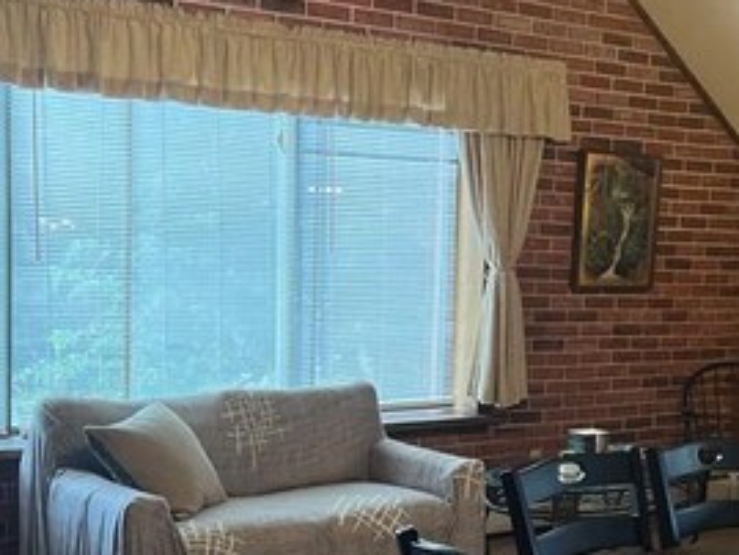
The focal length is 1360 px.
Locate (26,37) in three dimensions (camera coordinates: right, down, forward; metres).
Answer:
(-1.09, -0.76, 4.62)

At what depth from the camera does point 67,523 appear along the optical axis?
4.32m

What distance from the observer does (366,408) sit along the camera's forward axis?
5.18m

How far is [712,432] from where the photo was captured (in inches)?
259

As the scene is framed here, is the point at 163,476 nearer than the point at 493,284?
Yes

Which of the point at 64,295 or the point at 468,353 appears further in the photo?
the point at 468,353

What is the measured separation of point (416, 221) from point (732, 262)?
1.82 meters

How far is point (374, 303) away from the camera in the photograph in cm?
568

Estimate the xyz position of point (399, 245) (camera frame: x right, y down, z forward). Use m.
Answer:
(0.13, -0.13, 5.75)

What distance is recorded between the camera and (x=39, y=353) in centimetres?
491

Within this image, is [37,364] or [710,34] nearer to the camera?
[37,364]

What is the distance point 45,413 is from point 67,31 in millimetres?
1253

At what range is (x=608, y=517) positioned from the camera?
307 centimetres

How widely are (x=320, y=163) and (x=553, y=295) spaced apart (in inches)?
49.8

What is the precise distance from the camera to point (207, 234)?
17.2 ft

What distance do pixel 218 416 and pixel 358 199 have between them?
1.21 meters

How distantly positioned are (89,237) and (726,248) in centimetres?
318

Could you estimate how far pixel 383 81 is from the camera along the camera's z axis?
5377mm

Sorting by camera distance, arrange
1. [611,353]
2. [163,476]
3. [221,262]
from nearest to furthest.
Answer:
1. [163,476]
2. [221,262]
3. [611,353]

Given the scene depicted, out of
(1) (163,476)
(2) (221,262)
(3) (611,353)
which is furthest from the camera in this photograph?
(3) (611,353)

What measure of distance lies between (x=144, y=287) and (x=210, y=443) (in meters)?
0.70

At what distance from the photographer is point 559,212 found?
6.01 meters

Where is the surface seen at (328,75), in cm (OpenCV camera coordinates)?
(-15, -75, 524)
